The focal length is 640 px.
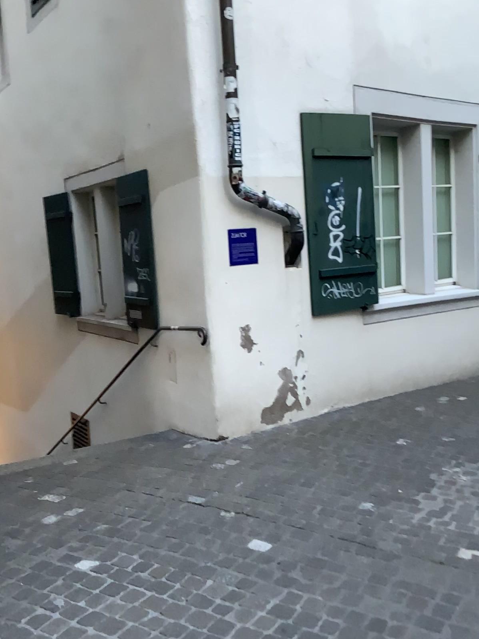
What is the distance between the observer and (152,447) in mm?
4801

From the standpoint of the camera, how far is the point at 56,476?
4302 millimetres

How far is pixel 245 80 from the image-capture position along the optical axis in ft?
15.4

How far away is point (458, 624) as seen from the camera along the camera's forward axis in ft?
8.04

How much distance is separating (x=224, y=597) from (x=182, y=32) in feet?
12.4

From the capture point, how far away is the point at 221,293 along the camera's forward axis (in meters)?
4.81

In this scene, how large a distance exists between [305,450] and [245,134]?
2345mm

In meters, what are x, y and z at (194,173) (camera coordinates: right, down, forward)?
(-0.34, -1.09, 4.75)

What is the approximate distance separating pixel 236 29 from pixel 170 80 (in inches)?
24.8

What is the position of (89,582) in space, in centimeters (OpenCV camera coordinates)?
(-66, 115, 283)

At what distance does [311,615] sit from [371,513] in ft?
3.34

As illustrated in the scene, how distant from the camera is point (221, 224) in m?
4.78

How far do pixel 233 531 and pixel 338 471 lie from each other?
104 cm

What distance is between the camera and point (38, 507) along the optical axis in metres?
3.75

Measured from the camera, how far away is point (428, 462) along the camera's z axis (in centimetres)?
418

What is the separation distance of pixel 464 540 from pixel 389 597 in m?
0.66

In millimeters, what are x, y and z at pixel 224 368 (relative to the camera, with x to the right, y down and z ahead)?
(-114, 373, 4846)

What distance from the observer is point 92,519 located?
3520 millimetres
